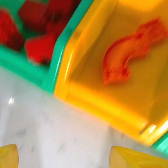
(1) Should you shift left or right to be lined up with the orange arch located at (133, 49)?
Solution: right
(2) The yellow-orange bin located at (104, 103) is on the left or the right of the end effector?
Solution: right
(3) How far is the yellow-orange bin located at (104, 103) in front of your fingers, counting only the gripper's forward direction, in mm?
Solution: approximately 80 millimeters
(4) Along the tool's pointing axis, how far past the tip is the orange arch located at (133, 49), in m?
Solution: approximately 0.147 meters
